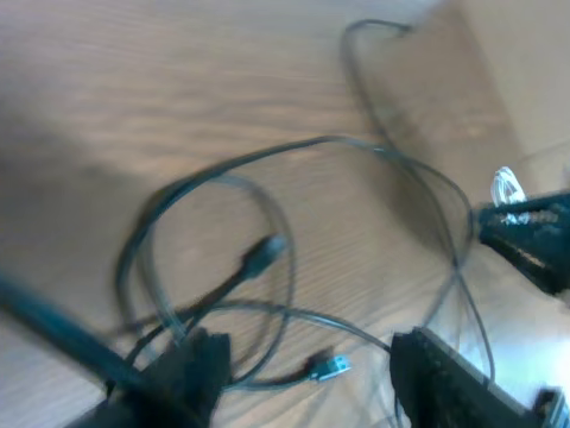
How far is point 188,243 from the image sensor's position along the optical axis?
25.3cm

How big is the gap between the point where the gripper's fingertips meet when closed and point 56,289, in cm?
16.0

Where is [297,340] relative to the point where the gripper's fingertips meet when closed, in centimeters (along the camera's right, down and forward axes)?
(0.4, 5.9, 18.9)

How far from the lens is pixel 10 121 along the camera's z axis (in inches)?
8.31

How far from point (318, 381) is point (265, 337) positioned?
0.183 feet

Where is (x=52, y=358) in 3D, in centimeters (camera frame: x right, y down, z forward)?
(-11.1, 6.9, 19.1)

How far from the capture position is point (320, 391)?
0.925 feet

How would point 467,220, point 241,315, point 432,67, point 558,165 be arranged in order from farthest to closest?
1. point 558,165
2. point 432,67
3. point 467,220
4. point 241,315

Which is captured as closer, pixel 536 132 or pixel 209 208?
pixel 209 208

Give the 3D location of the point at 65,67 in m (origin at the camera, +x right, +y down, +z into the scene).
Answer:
(-0.131, -0.088, 0.239)

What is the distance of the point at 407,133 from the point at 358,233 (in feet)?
0.639

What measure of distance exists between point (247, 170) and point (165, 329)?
13.2 centimetres

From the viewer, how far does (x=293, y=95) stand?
1.201 ft

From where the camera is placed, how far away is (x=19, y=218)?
20.1 centimetres

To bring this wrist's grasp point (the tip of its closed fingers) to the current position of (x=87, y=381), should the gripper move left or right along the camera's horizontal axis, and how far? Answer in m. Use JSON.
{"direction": "left", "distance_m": 0.104}

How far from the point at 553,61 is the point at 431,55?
0.999 feet

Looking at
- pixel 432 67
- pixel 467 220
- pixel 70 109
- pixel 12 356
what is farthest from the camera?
pixel 432 67

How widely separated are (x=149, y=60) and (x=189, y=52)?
0.122 ft

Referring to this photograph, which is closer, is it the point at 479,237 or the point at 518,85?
the point at 479,237

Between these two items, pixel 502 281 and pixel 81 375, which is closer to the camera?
pixel 81 375

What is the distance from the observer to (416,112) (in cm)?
52.3

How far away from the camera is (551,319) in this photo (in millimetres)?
616

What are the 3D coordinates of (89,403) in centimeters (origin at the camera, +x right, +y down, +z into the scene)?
(-9.6, 9.3, 19.5)

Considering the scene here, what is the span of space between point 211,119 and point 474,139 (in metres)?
0.509

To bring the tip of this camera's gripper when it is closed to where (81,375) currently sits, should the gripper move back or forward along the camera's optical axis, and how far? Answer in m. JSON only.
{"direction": "forward", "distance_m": 0.101}

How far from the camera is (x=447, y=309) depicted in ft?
1.385

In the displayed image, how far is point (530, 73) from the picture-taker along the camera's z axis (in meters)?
0.756
